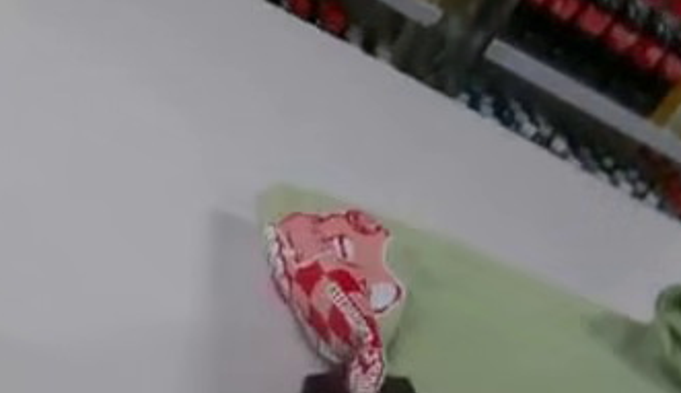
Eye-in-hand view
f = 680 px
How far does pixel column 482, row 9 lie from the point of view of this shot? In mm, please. 1249
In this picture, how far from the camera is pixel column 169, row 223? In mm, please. 254
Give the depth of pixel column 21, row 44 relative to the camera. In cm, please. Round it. 30
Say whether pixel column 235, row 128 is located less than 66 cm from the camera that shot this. Yes.
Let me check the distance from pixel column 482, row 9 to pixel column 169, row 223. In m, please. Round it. 1.10
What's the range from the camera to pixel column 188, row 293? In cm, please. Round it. 23
